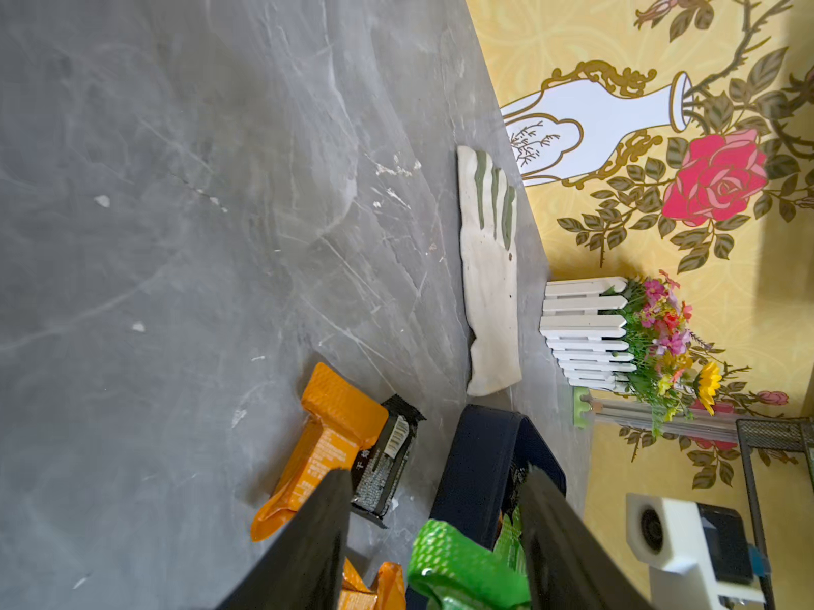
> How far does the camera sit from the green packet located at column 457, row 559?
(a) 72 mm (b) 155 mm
b
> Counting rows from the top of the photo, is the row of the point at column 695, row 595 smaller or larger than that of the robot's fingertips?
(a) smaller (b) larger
b
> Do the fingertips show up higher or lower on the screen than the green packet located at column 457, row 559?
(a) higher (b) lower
a
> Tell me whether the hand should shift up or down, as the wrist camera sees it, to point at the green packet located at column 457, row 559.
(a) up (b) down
b
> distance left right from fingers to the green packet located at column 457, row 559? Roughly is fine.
right by 13 mm
